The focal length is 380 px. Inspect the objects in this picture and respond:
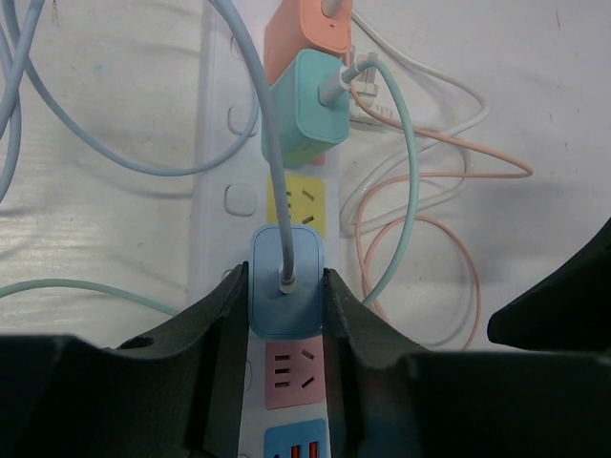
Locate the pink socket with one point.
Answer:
(291,372)

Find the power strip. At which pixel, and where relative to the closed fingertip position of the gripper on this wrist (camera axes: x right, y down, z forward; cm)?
[215,143], offset (-3.9, -6.2, 4.1)

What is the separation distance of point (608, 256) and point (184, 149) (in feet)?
0.705

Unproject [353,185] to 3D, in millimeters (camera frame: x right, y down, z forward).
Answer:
(34, -31, 257)

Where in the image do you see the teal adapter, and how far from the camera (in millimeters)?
[304,110], 164 millimeters

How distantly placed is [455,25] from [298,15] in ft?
0.789

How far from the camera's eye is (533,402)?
3.2cm

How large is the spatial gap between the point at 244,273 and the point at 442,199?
0.695 ft

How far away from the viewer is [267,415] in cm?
17.6

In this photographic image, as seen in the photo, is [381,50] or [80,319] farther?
[381,50]

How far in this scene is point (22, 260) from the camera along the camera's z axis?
0.540 feet

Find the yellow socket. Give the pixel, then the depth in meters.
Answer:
[298, 205], 0.200 meters

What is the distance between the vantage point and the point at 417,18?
1.036 ft

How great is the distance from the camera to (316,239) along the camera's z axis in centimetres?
14.8

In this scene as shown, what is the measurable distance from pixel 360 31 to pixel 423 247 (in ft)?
0.559

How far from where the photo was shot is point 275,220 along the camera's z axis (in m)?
0.192

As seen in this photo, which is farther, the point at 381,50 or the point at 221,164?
the point at 381,50

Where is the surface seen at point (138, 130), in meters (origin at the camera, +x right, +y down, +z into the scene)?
(-0.087, -0.053, 0.196)

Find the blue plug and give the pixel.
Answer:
(286, 286)

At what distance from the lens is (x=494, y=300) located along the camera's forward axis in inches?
12.16

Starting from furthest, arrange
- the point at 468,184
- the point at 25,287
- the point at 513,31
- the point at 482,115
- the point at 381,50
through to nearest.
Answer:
the point at 513,31, the point at 482,115, the point at 468,184, the point at 381,50, the point at 25,287

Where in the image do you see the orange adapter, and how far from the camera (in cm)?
(305, 33), 16.7 cm

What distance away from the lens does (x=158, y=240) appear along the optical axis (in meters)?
0.193
